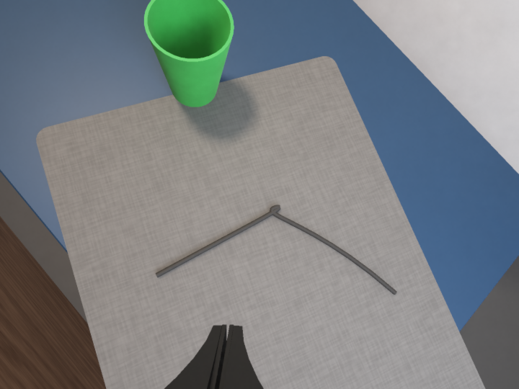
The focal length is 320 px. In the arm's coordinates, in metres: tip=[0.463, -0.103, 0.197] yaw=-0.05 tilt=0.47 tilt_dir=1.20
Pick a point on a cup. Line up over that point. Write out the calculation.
Cup: at (190, 40)
Spot straight below the gripper: (212, 289)
Offset right in the image ≈ -0.043 m
Offset up in the image ≈ 0.285 m
Image right, in the arm's axes = (cos(yaw), sin(yaw)) = (cos(-0.05), sin(-0.05)) = (0.999, -0.050)
Image up, in the arm's axes = (-sin(yaw), cos(yaw)) = (0.050, 0.999)
Move = offset right · image right + offset up · image up = -0.043 · (0.999, -0.050) + 0.285 · (0.050, 0.999) = (-0.029, 0.287) m
Target = tip + move = (0.463, -0.103) + (-0.029, 0.287) = (0.434, 0.184) m
Distance to move = √((-0.029)² + 0.287²) = 0.288 m
Lined up to begin with (within 0.02 m)? 0.288 ≥ 0.02, so no
